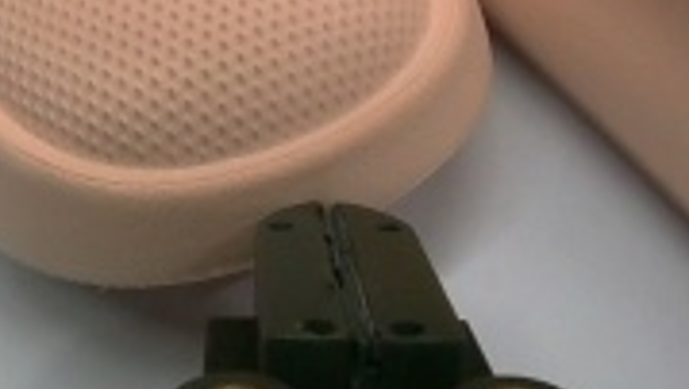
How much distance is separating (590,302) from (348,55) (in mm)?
55

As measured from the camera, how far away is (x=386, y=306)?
8.5 centimetres

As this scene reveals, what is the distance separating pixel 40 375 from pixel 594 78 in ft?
0.325

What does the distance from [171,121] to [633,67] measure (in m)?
0.073

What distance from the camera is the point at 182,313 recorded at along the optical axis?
12.0cm

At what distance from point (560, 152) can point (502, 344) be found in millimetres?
38

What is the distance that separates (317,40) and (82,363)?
0.191ft

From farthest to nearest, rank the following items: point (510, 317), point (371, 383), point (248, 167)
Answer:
point (510, 317) → point (248, 167) → point (371, 383)

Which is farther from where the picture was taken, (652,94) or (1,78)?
(652,94)

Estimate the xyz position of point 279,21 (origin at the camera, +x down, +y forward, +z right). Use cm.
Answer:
(-2.1, 10.6, -0.8)

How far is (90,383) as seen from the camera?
11.9 cm

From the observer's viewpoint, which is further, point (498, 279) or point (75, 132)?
point (498, 279)

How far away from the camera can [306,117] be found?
105mm

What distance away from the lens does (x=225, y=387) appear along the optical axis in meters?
0.075

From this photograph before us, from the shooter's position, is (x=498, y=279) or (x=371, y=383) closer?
(x=371, y=383)

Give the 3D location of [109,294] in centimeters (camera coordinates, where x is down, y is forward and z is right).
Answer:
(1.6, 12.8, -3.7)

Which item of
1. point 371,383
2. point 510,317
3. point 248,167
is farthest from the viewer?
point 510,317

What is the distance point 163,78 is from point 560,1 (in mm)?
71

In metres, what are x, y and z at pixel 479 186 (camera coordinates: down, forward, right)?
(-0.001, 0.141, 0.022)

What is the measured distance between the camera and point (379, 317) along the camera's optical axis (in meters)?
0.083

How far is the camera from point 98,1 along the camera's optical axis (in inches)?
4.15

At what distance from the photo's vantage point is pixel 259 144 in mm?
104

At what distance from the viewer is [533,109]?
0.151m
